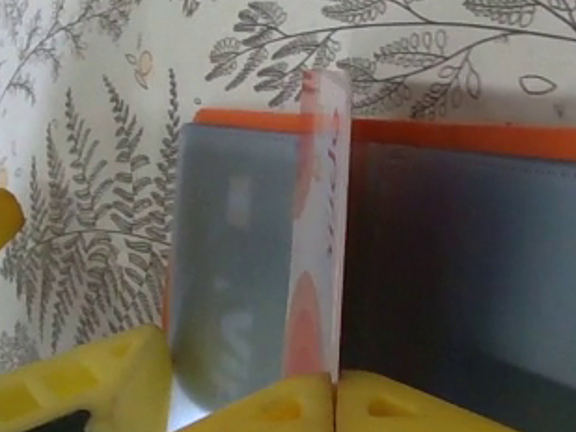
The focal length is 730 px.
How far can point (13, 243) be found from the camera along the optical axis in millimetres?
296

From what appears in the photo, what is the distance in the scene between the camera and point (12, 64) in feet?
1.01

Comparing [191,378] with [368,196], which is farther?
[191,378]

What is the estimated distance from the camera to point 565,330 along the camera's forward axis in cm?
9.6

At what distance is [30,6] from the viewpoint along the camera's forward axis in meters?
0.29

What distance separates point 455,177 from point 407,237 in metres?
0.01

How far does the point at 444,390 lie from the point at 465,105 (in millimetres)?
47

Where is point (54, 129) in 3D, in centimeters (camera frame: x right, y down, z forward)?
(-8.5, -3.2, 26.8)

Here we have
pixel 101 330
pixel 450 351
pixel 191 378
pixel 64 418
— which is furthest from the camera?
pixel 101 330

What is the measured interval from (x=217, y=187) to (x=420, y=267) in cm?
6.3

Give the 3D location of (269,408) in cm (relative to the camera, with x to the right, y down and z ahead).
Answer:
(-0.2, 2.1, 8.4)

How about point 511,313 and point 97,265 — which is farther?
point 97,265

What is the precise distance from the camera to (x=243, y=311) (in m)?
0.16

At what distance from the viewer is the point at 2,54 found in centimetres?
31.9

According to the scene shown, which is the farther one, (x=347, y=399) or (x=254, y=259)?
(x=254, y=259)

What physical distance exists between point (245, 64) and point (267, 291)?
0.06 meters

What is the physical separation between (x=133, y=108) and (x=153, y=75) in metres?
0.01

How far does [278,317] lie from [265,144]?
3.4 cm

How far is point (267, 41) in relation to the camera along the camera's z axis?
6.67 inches

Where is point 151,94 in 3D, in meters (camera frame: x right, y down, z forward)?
(-0.040, -0.036, 0.212)

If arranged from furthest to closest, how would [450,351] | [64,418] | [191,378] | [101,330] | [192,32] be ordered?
[101,330] > [192,32] > [191,378] > [64,418] > [450,351]

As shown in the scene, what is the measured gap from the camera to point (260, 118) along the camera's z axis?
0.514ft

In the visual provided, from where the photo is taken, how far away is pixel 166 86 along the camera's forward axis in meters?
0.21
